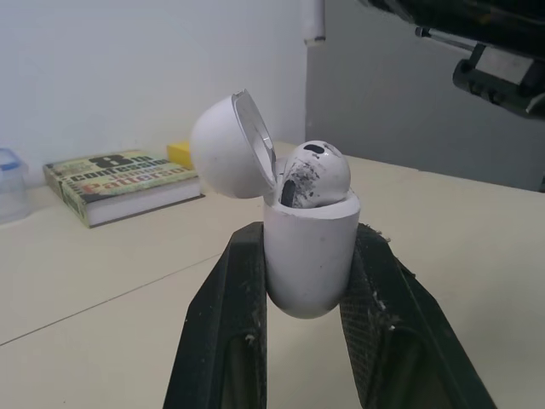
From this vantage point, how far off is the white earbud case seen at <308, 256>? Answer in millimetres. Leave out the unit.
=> 68
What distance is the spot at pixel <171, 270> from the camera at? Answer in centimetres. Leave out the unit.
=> 31
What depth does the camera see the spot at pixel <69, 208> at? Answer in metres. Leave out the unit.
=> 0.44
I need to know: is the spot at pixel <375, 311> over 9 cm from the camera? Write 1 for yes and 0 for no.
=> 0
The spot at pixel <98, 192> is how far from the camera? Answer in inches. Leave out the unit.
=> 16
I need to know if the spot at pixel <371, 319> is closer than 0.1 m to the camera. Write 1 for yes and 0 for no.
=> 1
